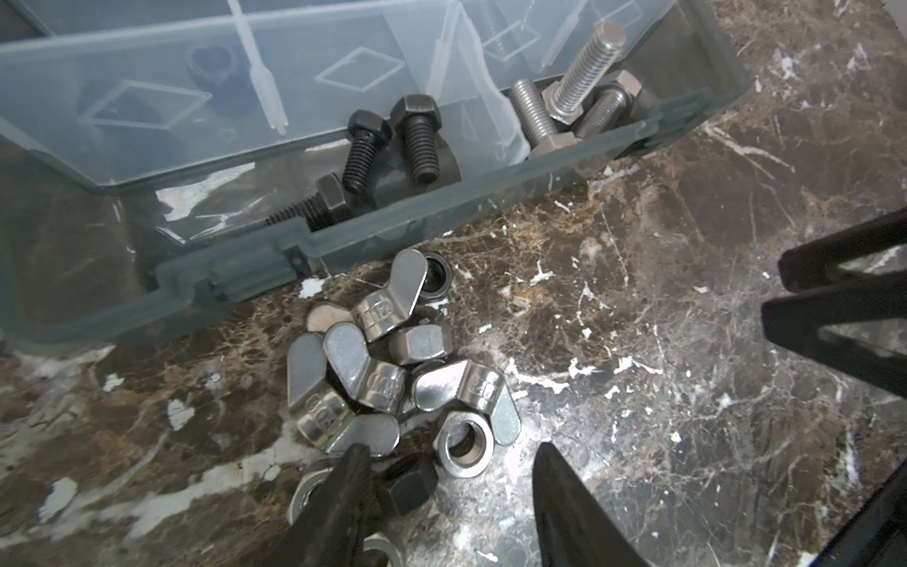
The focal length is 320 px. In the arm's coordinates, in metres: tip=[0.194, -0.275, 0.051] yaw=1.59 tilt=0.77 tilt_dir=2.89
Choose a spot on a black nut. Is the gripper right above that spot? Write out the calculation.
Black nut: at (407, 486)
Spot straight below the gripper: (420, 439)
Error right in the picture ≈ -0.007 m
Error up in the picture ≈ -0.011 m
Picture right, in the arm's axes = (cos(yaw), sin(yaw)) = (cos(1.59), sin(1.59)) = (-0.019, 1.000)
Picture up, in the arm's axes = (-sin(yaw), cos(yaw)) = (-1.000, -0.019)
Move = error right * picture right + error up * picture up = -0.007 * (-0.019, 1.000) + (-0.011) * (-1.000, -0.019) = (0.011, -0.007) m
New position = tip + move = (0.194, -0.275) + (0.011, -0.007) = (0.205, -0.282) m
Length of the move = sqrt(0.011^2 + (-0.007)^2) = 0.013 m
Lined up (within 0.02 m)? 0.013 < 0.02, so yes
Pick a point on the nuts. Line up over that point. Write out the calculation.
Nuts: at (392, 363)
Spot straight below the gripper: (420, 439)
Error right in the picture ≈ -0.013 m
Error up in the picture ≈ 0.029 m
Picture right, in the arm's axes = (cos(yaw), sin(yaw)) = (cos(1.59), sin(1.59)) = (-0.019, 1.000)
Picture up, in the arm's axes = (-sin(yaw), cos(yaw)) = (-1.000, -0.019)
Move = error right * picture right + error up * picture up = -0.013 * (-0.019, 1.000) + 0.029 * (-1.000, -0.019) = (-0.029, -0.014) m
New position = tip + move = (0.194, -0.275) + (-0.029, -0.014) = (0.165, -0.289) m
Length of the move = sqrt((-0.029)^2 + (-0.014)^2) = 0.032 m
Lined up before moving (within 0.02 m)? 0.032 >= 0.02, so no
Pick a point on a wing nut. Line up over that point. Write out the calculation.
Wing nut: at (334, 408)
Spot straight below the gripper: (420, 439)
Error right in the picture ≈ -0.035 m
Error up in the picture ≈ 0.015 m
Picture right, in the arm's axes = (cos(yaw), sin(yaw)) = (cos(1.59), sin(1.59)) = (-0.019, 1.000)
Picture up, in the arm's axes = (-sin(yaw), cos(yaw)) = (-1.000, -0.019)
Move = error right * picture right + error up * picture up = -0.035 * (-0.019, 1.000) + 0.015 * (-1.000, -0.019) = (-0.014, -0.035) m
New position = tip + move = (0.194, -0.275) + (-0.014, -0.035) = (0.180, -0.310) m
Length of the move = sqrt((-0.014)^2 + (-0.035)^2) = 0.038 m
Lined up before moving (within 0.02 m)? 0.038 >= 0.02, so no
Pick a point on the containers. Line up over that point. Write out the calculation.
Containers: at (491, 112)
Spot straight below the gripper: (420, 439)
Error right in the picture ≈ 0.016 m
Error up in the picture ≈ 0.113 m
Picture right, in the arm's axes = (cos(yaw), sin(yaw)) = (cos(1.59), sin(1.59)) = (-0.019, 1.000)
Picture up, in the arm's axes = (-sin(yaw), cos(yaw)) = (-1.000, -0.019)
Move = error right * picture right + error up * picture up = 0.016 * (-0.019, 1.000) + 0.113 * (-1.000, -0.019) = (-0.113, 0.014) m
New position = tip + move = (0.194, -0.275) + (-0.113, 0.014) = (0.081, -0.261) m
Length of the move = sqrt((-0.113)^2 + 0.014^2) = 0.114 m
Lined up before moving (within 0.02 m)? 0.114 >= 0.02, so no
